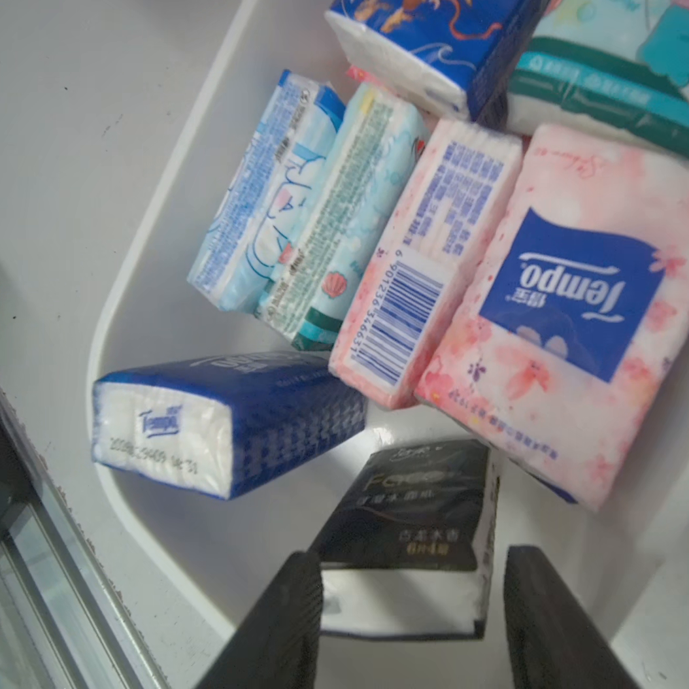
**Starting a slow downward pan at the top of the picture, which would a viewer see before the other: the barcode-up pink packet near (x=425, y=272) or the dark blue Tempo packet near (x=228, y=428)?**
the barcode-up pink packet

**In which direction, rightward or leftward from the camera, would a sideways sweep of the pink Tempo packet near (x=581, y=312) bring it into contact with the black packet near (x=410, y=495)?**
leftward

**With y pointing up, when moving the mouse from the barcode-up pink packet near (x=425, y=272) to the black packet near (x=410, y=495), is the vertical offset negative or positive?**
negative

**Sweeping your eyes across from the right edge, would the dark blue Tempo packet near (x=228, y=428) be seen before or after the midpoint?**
after

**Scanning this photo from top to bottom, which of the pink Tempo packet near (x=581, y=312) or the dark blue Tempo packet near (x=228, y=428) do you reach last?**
the dark blue Tempo packet

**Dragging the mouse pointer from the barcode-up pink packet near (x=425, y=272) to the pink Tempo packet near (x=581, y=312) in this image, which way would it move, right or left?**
right

